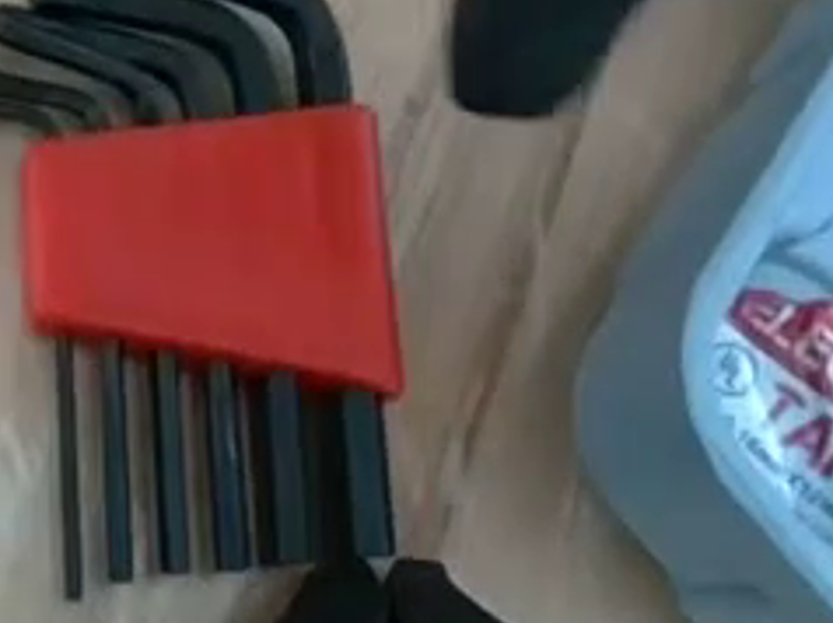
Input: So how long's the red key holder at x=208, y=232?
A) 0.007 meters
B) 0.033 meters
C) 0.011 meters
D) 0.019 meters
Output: B) 0.033 meters
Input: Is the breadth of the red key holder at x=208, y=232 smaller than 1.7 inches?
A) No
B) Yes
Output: B) Yes
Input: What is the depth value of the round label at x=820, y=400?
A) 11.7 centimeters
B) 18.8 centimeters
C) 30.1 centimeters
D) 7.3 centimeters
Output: A) 11.7 centimeters
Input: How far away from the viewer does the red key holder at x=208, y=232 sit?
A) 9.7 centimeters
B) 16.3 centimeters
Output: A) 9.7 centimeters
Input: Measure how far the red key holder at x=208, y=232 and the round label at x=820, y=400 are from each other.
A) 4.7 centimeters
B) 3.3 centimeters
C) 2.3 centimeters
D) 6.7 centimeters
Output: D) 6.7 centimeters
